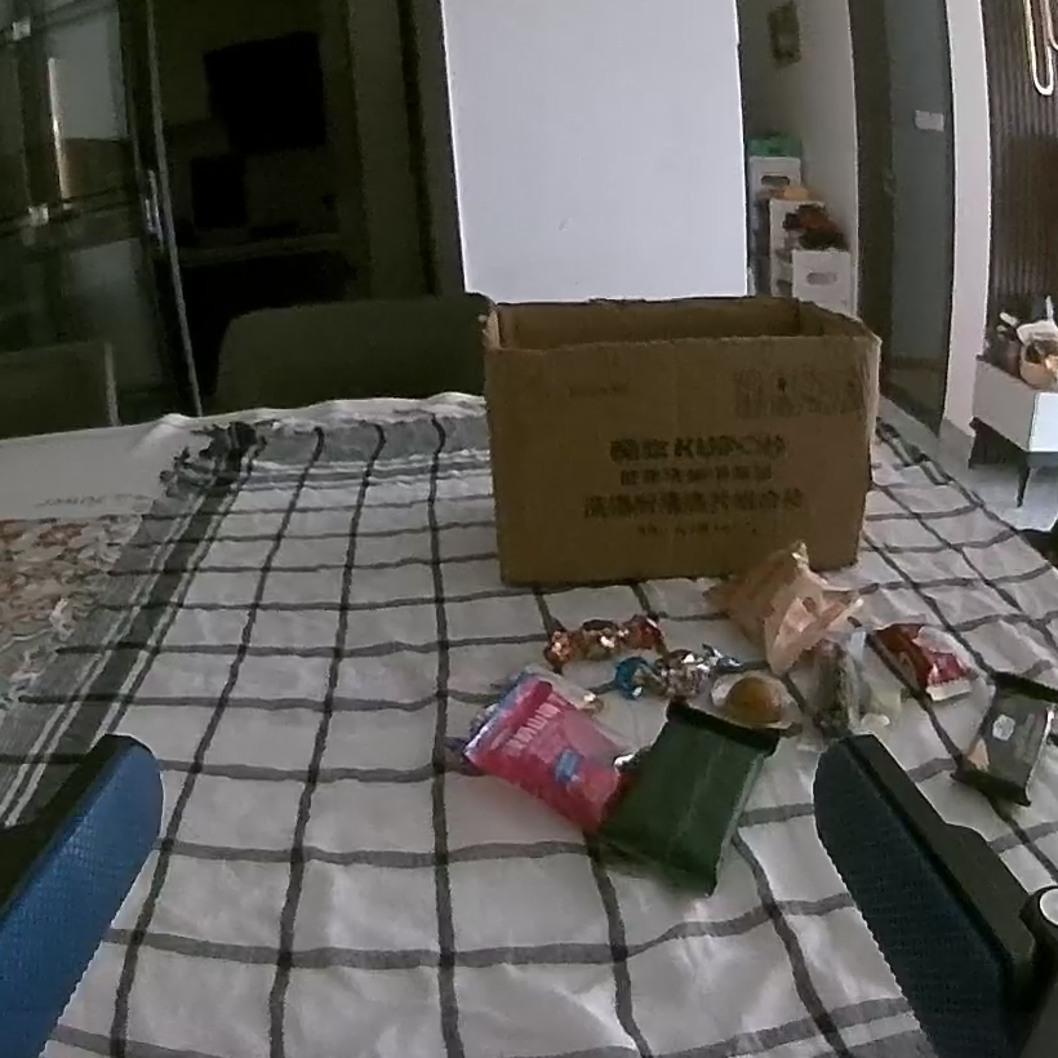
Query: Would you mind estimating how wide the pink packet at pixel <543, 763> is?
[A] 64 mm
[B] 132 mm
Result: A
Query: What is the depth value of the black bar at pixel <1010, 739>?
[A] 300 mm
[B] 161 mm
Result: A
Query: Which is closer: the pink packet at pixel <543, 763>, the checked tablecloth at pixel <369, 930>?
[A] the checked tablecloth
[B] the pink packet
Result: A
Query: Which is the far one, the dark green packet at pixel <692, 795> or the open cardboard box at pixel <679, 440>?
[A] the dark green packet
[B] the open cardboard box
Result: B
